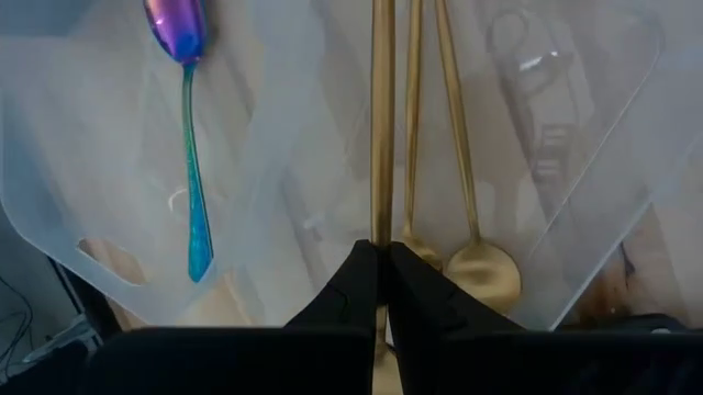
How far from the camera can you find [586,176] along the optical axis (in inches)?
6.95

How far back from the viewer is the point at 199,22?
215mm

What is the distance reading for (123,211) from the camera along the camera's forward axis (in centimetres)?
29.8

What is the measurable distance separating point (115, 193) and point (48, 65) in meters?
0.114

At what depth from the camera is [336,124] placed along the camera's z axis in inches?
8.41

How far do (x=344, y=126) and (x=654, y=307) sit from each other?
0.628 ft

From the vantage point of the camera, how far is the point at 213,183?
0.845 ft

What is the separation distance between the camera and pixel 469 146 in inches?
7.54

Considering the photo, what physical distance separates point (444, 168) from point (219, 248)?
179 millimetres

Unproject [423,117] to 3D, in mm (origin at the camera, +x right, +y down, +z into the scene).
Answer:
(38, -46, 195)

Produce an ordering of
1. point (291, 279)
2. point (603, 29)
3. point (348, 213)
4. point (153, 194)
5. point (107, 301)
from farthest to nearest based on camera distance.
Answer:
point (107, 301), point (153, 194), point (291, 279), point (348, 213), point (603, 29)

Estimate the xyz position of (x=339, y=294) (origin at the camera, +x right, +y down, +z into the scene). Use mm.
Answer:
(-3, 19, 71)

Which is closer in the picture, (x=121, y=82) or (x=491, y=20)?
(x=491, y=20)

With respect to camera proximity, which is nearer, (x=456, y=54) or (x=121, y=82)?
(x=456, y=54)

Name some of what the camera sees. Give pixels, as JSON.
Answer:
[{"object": "gold spoon", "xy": [381, 132]}]

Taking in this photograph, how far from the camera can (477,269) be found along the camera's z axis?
0.186 m

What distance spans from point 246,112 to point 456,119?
0.436 ft

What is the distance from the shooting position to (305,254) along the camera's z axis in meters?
0.246
